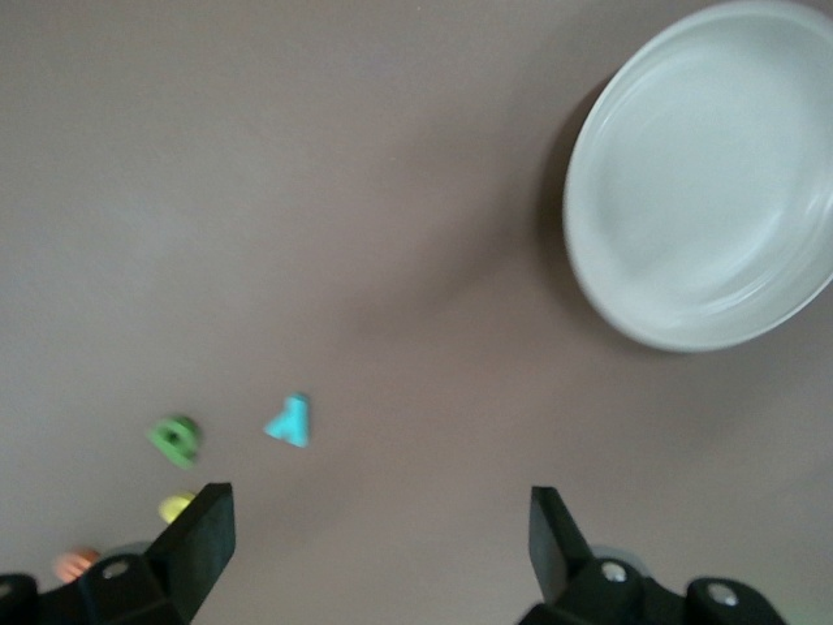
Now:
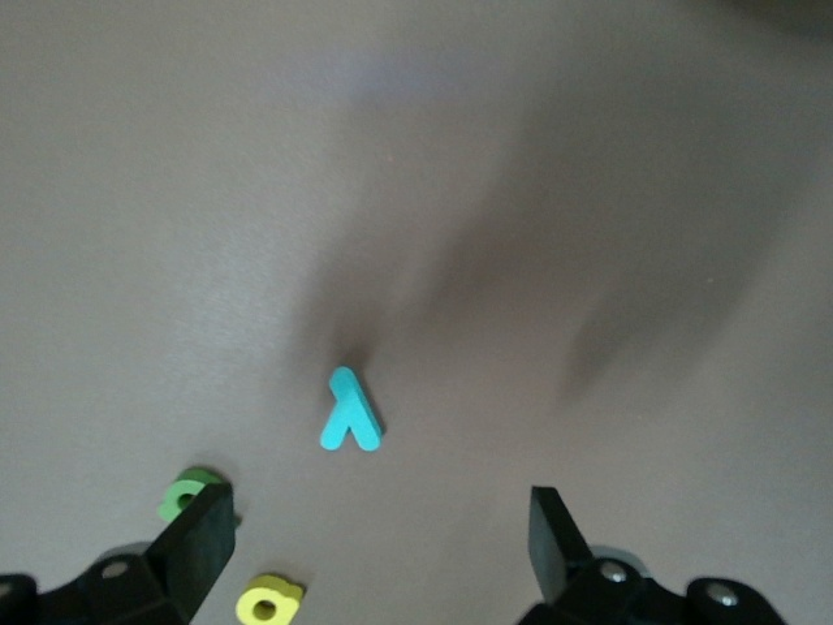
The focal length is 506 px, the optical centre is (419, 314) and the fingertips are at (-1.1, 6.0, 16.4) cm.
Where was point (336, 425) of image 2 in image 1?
[282, 424]
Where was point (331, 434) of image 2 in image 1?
[276, 428]
